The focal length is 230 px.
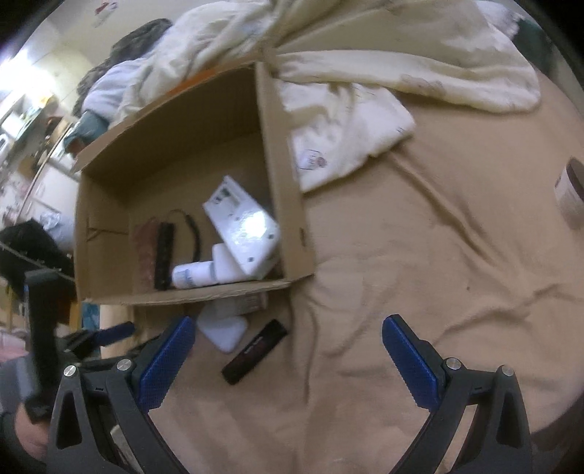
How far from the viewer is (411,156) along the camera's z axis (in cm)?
20.6

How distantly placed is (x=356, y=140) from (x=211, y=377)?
0.957 feet

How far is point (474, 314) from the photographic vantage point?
13.9 centimetres

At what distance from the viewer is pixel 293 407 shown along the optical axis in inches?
6.54

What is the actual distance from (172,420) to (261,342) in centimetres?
17.6

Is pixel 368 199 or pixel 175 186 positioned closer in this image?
pixel 368 199

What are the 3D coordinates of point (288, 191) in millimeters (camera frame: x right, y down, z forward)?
(-1, -44, 156)

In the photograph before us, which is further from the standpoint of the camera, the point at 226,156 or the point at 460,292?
the point at 226,156

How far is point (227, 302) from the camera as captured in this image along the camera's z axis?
7.60 inches

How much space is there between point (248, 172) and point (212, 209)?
2.32 inches

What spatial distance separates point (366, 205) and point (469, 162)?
14.0 cm

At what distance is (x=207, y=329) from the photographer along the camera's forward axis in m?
0.21

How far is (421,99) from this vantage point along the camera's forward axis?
21.3 cm

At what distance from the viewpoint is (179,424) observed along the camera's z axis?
18.7 centimetres

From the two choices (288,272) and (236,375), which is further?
(236,375)

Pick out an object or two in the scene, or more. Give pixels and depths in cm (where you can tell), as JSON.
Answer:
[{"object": "rumpled cream duvet", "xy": [383, 54]}, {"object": "open cardboard box", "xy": [285, 182]}, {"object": "brown-topped jar", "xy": [571, 189]}, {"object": "dark tube", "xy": [256, 349], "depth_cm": 19.1}]

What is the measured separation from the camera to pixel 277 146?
14.7 cm

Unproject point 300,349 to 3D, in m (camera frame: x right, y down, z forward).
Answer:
(0.009, 0.084, 0.183)
